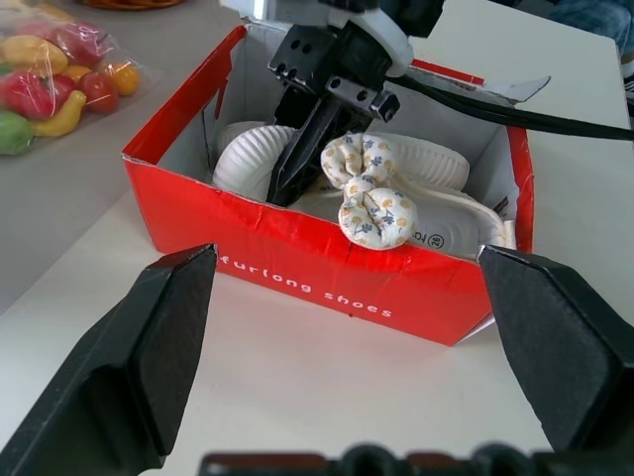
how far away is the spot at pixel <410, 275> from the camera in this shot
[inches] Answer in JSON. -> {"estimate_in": 7.5}
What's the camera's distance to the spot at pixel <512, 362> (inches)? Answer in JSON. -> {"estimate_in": 3.3}
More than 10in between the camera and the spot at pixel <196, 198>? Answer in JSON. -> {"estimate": false}
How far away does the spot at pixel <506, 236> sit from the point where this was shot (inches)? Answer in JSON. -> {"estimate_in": 7.8}
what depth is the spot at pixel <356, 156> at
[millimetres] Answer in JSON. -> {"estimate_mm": 195}
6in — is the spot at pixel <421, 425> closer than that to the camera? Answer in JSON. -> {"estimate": false}
